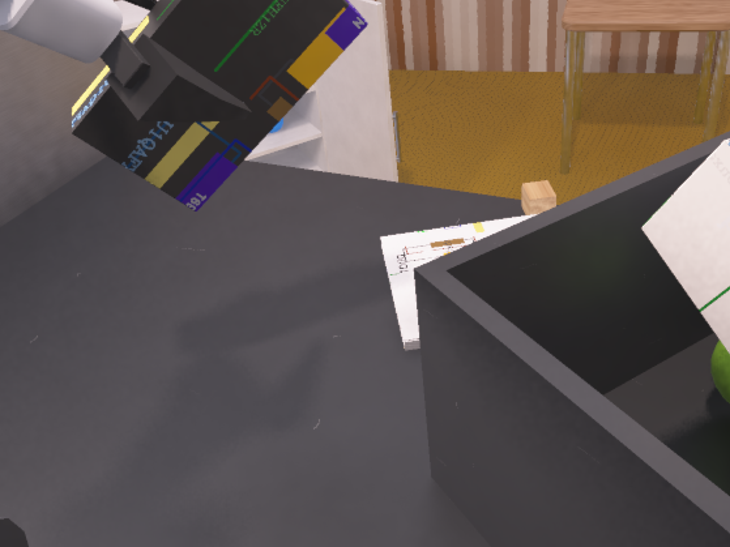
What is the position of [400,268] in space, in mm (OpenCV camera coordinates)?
(32, -5, 685)

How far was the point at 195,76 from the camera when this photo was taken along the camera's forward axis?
37.9 centimetres

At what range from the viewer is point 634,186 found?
1.481 feet

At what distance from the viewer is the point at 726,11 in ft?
6.396

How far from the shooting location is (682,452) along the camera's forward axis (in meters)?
0.497

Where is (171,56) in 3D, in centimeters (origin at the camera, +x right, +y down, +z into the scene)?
(-9.2, -10.4, 36.5)

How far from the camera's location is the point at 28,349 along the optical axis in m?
0.664

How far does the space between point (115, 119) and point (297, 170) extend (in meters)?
0.428

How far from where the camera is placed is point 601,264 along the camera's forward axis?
18.50 inches

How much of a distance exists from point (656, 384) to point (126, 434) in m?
0.389

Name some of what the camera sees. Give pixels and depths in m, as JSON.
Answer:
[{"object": "box", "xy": [239, 47], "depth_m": 0.457}, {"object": "block", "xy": [537, 197], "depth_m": 0.727}]

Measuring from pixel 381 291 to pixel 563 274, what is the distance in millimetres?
244

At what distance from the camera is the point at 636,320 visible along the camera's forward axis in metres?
0.520

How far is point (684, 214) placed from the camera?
32.7cm

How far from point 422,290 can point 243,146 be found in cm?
16.8
